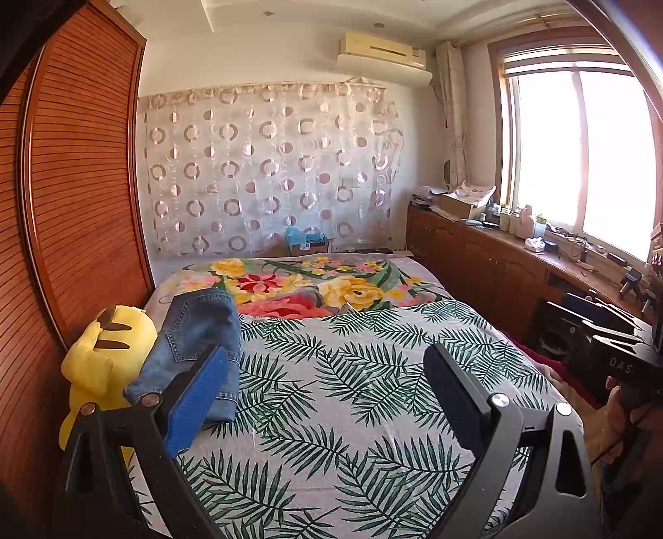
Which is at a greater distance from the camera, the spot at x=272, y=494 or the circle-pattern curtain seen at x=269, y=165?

circle-pattern curtain seen at x=269, y=165

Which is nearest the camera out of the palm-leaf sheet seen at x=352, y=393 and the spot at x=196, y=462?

spot at x=196, y=462

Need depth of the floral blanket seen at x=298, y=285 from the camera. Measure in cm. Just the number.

117.4

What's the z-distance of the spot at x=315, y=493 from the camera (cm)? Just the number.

19.8

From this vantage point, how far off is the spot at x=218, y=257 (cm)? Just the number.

200.6

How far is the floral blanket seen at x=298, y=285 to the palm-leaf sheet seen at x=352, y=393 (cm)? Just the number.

86.5

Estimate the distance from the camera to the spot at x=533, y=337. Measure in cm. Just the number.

103.0

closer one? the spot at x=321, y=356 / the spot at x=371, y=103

spot at x=321, y=356

